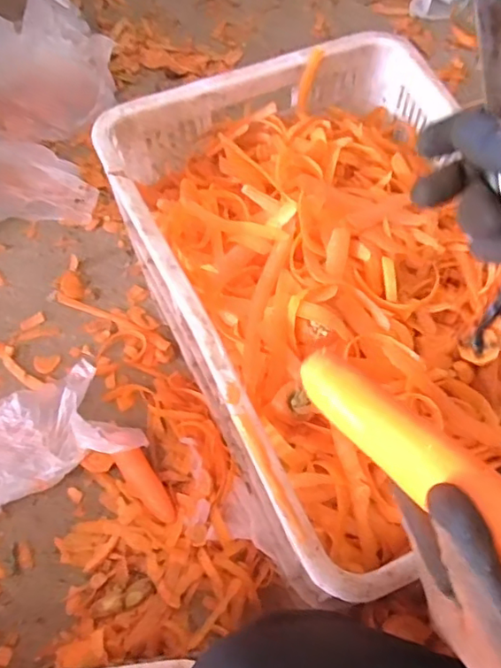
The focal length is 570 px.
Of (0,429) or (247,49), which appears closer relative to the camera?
(0,429)

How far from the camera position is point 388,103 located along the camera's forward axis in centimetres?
70.2

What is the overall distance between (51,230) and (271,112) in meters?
0.39

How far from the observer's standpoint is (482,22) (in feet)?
1.05

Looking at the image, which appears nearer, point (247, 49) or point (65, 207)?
point (65, 207)

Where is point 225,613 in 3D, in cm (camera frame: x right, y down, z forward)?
(-2.8, 31.7, 61.2)

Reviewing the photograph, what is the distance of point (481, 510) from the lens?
263mm

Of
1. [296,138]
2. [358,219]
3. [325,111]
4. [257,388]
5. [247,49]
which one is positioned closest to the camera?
[257,388]

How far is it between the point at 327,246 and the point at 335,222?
2.5 centimetres

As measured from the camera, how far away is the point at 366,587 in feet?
1.22

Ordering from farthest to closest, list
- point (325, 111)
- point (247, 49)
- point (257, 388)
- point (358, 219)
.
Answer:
point (247, 49) > point (325, 111) > point (358, 219) > point (257, 388)

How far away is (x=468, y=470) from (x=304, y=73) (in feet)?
1.65

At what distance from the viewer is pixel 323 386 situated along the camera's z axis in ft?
1.08

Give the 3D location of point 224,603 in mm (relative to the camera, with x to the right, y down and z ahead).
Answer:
(-30, 309, 618)

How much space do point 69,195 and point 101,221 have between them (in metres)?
0.07

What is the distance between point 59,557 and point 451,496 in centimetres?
53.0

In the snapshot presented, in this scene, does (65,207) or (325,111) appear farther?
(65,207)

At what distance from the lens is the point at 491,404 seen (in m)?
0.54

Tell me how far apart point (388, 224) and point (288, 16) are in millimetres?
711

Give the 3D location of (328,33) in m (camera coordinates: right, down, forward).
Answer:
(0.144, -0.530, 1.076)

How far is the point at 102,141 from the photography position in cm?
58.7

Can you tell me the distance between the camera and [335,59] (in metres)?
0.65

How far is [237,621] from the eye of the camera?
2.006ft
